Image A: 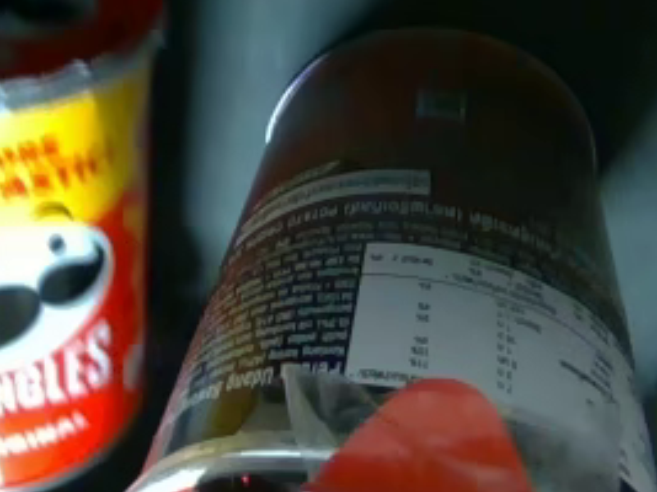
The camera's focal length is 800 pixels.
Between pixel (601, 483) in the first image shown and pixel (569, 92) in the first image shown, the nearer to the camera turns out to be pixel (601, 483) in the first image shown.
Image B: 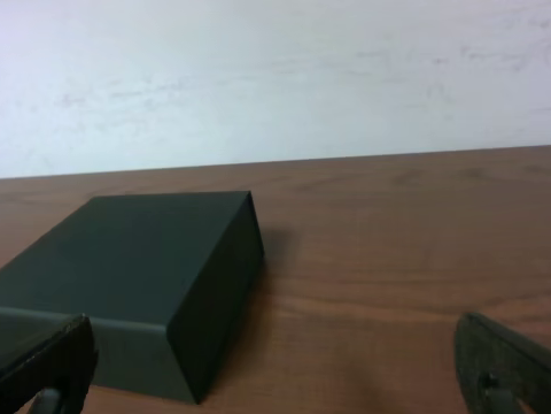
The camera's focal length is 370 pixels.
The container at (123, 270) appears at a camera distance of 29.1 cm.
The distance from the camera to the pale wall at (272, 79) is 59.5 cm.
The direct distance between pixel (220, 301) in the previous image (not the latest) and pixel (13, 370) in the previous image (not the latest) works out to 5.2 cm.
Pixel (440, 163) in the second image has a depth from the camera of 52.9 cm.
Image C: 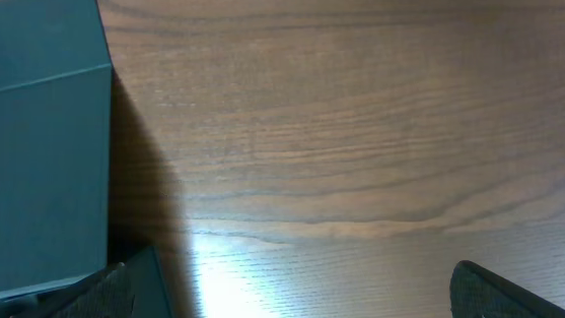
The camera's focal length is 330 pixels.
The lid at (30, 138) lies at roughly 27.8 cm from the camera.
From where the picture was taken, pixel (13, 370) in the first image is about 14.2 cm away.
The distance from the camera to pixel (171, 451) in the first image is 9.3 cm.
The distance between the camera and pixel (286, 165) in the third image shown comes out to 30.1 cm.
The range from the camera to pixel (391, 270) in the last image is 30.5 cm.
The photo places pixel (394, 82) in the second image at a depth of 55.2 cm.
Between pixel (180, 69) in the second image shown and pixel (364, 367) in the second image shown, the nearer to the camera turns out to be pixel (364, 367) in the second image shown.
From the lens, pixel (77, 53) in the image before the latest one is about 65.7 cm away.
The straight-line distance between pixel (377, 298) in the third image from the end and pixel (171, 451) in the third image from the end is 3.2 cm.
